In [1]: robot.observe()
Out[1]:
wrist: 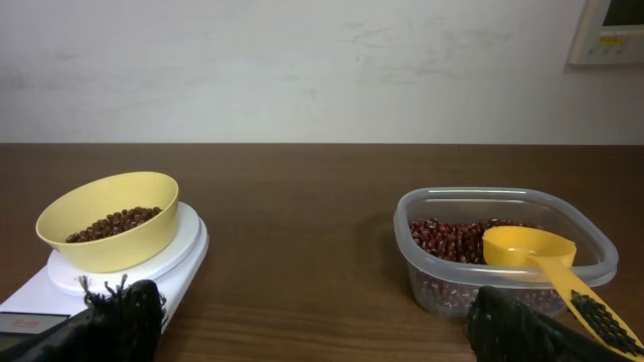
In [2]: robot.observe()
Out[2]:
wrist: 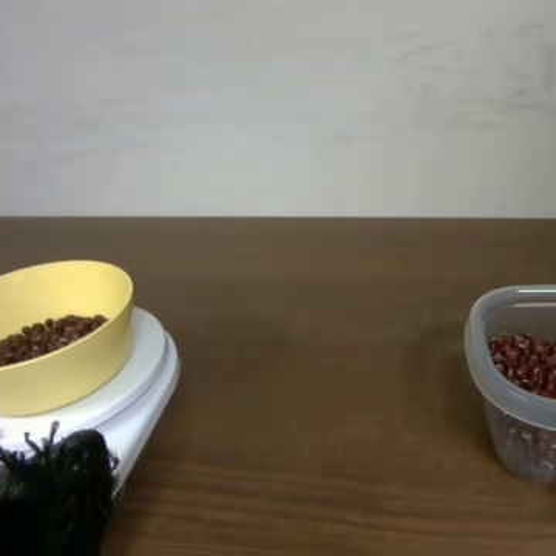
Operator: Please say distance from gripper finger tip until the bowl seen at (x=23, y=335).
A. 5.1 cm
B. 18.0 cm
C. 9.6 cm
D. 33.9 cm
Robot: D.
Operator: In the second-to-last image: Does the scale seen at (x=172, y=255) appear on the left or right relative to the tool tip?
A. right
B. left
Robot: B.
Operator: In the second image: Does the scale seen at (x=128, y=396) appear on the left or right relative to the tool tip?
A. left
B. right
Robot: A.
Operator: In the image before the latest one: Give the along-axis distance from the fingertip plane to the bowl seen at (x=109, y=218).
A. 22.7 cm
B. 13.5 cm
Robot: A.
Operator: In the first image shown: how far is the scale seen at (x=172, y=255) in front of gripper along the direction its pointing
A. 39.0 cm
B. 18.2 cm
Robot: B.
